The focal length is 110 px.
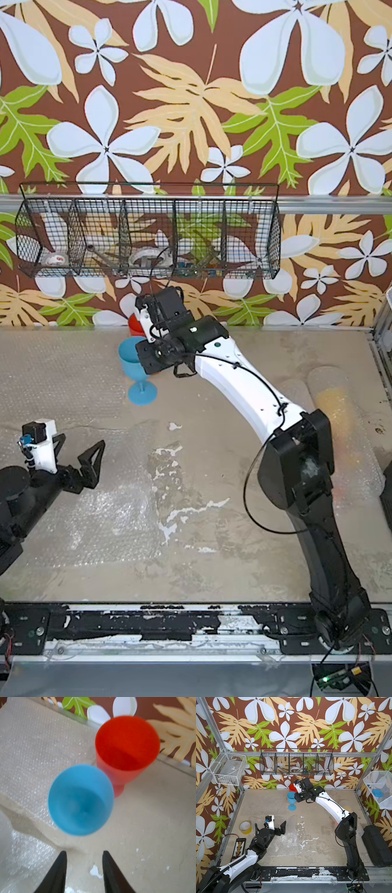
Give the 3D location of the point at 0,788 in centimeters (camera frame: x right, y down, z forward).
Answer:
(-29.4, -1.9, 29.7)

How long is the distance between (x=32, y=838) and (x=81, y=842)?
129 millimetres

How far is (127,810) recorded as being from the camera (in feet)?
0.983

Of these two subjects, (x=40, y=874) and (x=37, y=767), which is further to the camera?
(x=37, y=767)

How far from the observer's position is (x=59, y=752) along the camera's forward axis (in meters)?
0.331

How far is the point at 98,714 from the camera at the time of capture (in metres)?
0.360

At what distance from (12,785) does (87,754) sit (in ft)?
0.794

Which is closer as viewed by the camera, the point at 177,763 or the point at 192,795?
the point at 192,795

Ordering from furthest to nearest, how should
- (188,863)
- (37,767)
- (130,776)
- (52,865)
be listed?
(37,767), (188,863), (130,776), (52,865)

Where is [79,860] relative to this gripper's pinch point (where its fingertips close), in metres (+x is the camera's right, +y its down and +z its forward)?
(-0.034, 0.098, 0.170)

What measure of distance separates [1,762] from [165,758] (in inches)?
19.88

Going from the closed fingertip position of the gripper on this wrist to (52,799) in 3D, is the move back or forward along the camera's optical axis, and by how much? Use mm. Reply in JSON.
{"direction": "forward", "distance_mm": 46}

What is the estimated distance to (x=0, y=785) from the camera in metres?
0.299

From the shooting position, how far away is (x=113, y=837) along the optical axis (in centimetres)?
28.2

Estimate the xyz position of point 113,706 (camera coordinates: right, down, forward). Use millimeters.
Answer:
(41, -231, 316)

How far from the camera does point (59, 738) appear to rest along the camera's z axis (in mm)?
343

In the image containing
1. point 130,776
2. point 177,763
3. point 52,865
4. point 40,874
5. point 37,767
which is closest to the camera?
point 52,865

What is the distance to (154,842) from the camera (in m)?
0.284

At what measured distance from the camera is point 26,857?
0.258 metres

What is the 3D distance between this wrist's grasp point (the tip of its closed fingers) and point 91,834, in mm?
191

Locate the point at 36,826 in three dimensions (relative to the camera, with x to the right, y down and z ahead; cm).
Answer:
(-16.5, 7.8, 27.7)

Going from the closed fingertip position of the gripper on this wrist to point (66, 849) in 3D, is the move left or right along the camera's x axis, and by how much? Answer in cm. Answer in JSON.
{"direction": "left", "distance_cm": 6.6}

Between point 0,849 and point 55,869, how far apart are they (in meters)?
0.310

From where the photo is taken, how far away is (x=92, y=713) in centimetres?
36.4

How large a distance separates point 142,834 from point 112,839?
7.4 cm

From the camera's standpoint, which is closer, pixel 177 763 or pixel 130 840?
pixel 130 840

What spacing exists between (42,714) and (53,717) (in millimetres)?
44
